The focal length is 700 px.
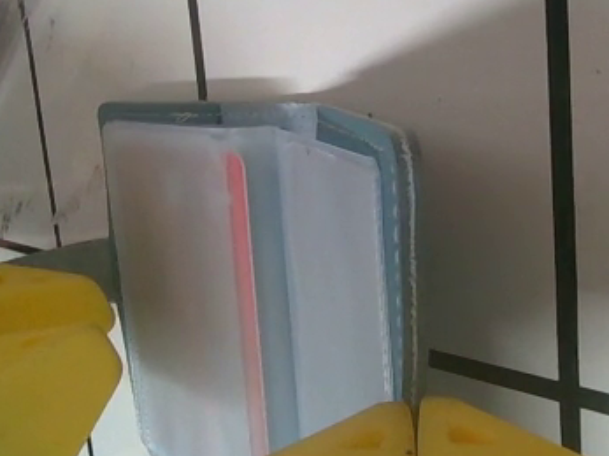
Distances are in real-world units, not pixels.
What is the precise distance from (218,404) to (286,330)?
37 millimetres

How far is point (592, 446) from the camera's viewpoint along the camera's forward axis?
0.116m

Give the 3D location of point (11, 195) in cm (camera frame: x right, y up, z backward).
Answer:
(-11.3, 1.3, -28.7)

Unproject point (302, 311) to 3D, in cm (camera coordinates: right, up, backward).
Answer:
(0.0, -1.7, -14.4)

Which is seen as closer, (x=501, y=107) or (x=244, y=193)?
(x=501, y=107)

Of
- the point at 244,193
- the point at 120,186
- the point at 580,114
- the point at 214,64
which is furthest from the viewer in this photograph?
the point at 120,186

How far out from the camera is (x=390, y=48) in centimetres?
13.1

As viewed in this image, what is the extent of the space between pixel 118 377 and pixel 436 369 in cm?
7.3

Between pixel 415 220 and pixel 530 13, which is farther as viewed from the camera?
pixel 415 220

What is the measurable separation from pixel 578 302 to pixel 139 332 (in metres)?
0.130

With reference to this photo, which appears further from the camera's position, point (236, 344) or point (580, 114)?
point (236, 344)

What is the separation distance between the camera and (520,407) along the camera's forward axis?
0.126 metres

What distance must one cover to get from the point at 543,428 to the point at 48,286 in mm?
126

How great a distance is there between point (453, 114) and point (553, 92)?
0.068 feet

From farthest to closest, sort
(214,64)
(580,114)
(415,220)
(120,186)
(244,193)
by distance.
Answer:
(120,186) > (214,64) > (244,193) > (415,220) > (580,114)

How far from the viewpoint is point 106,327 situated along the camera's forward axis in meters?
0.192

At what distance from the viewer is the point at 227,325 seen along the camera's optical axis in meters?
0.164

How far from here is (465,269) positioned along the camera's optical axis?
129 mm

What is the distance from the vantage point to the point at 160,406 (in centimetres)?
20.2

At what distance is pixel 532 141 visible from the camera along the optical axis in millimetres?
112

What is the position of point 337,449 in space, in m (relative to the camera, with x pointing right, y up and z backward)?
(0.004, -0.024, -0.078)

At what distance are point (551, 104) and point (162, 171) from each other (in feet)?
0.328

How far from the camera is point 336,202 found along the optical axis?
0.129 meters
